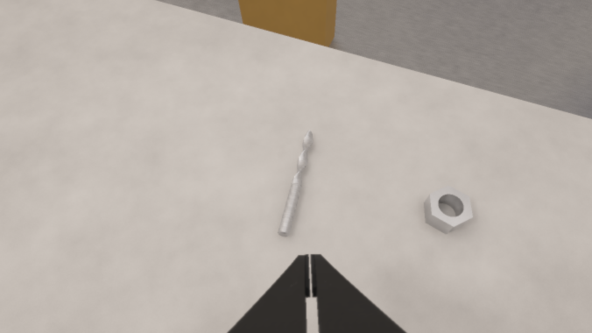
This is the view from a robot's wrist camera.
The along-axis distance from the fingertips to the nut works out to 103 millimetres.
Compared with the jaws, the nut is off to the right.
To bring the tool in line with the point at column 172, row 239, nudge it left.
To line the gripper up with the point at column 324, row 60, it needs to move 22 millimetres to the right.
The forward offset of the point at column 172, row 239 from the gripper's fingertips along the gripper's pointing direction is 93 millimetres.
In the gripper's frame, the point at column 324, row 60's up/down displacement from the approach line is 96 millimetres up.
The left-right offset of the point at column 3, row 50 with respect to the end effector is 336 millimetres to the left.
